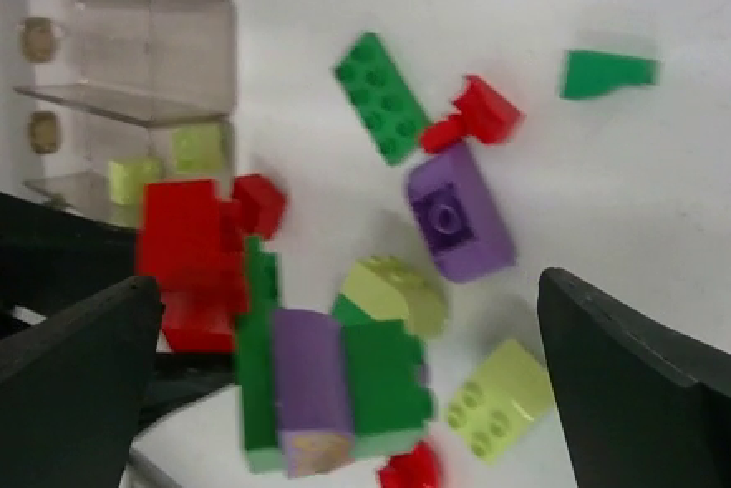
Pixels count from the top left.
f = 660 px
(1) What's the end-to-end length of the purple brick at (458, 216)? I need it in inches. Tell me briefly.
Solution: It measures roughly 2.4 inches.
(2) How long is the yellow-green brick at (506, 394), measured along its longest visible side? I need it in inches. Tell me briefly.
Solution: Roughly 1.9 inches.
(3) The purple brick at (458, 216) — how wide is it in reality? I need it in inches. Tell me briefly.
Solution: Looks like 1.5 inches.
(4) Check whether the width of the yellow-green brick at (506, 394) is under 2 inches.
Solution: Yes
(5) The yellow-green brick at (506, 394) is how far from the camera? I need it in inches. Tell me briefly.
Solution: Its depth is about 11.0 inches.
(6) the depth at the purple brick at (458, 216)? I need it in inches. Tell me briefly.
Solution: Estimated at 11.8 inches.
